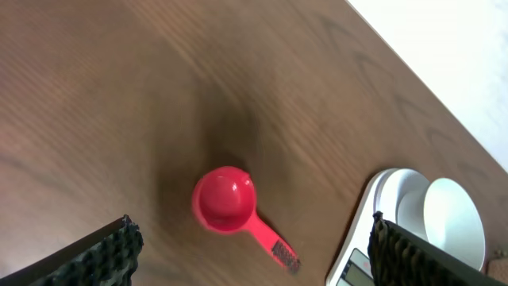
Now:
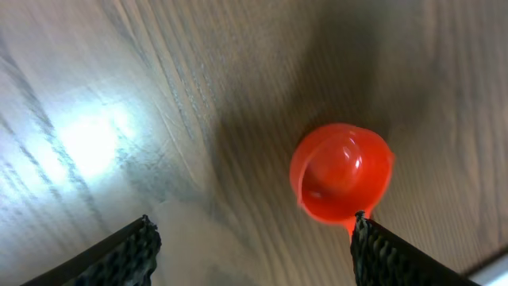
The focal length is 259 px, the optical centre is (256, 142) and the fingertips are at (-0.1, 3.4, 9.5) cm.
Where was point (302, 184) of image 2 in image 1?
[203, 212]
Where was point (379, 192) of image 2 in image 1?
[253, 205]
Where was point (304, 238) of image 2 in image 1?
[230, 256]
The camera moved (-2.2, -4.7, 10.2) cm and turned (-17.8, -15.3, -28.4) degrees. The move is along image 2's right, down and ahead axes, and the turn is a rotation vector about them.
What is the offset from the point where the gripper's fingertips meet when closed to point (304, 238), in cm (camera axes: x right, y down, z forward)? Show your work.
Same point in image 1: (230, 256)
Lens distortion: small
With the camera's turn undone = (230, 256) rotated by (17.8, 15.3, 28.4) degrees = (268, 164)
Parallax in y = 164 − 238 = -74 px
Pixels from centre = 164 − 142 = 22 px
Depth = (focal length × move down − pixels from centre × move ahead) ÷ parallax = (259 × (-4.7) − 22 × 10.2) ÷ (-74) = (-1217.3 − 224.4) ÷ (-74) = -1441.7 ÷ (-74) = 19.5 cm
Right of the camera = (x − centre x) × depth ÷ focal length = (304 − 256) × 19.5 ÷ 259 = 3.6 cm
Down from the camera = (y − centre y) × depth ÷ focal length = (238 − 142) × 19.5 ÷ 259 = 7.2 cm
From the fingertips = (right, down, depth) − fingertips = (3.6, 7.2, 19.5) − (-0.1, 3.4, 9.5) = (3.7, 3.8, 10.0) cm
Between the fingers? no
